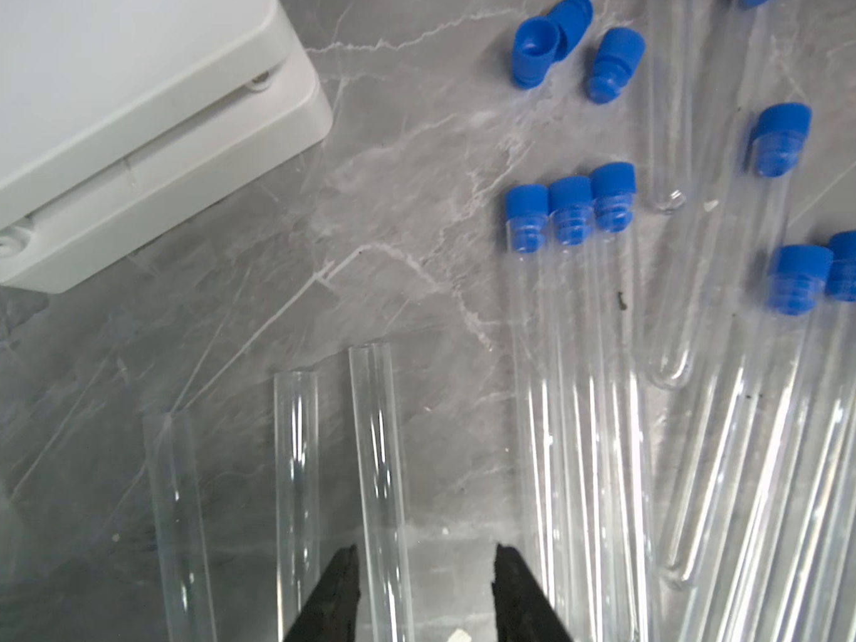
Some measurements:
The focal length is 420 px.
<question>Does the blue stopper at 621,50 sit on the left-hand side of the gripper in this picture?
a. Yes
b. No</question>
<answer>b</answer>
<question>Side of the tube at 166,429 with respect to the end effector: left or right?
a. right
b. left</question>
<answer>b</answer>
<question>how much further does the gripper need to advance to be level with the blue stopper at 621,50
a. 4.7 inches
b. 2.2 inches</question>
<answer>a</answer>
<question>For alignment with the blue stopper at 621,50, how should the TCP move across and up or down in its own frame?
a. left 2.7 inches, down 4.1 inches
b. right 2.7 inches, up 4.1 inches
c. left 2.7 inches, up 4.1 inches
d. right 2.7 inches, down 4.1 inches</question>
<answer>b</answer>
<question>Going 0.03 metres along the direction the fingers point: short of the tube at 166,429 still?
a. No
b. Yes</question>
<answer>b</answer>
